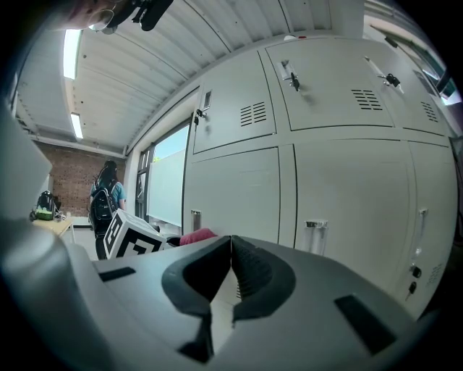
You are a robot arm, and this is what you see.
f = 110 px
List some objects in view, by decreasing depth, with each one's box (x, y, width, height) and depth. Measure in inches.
- white window blind: [147, 149, 38, 78]; 73.9 in
- grey metal locker: [194, 51, 82, 102]; 11.0 in
- grey metal locker: [184, 149, 96, 94]; 9.8 in
- red cloth: [179, 228, 37, 18]; 9.2 in

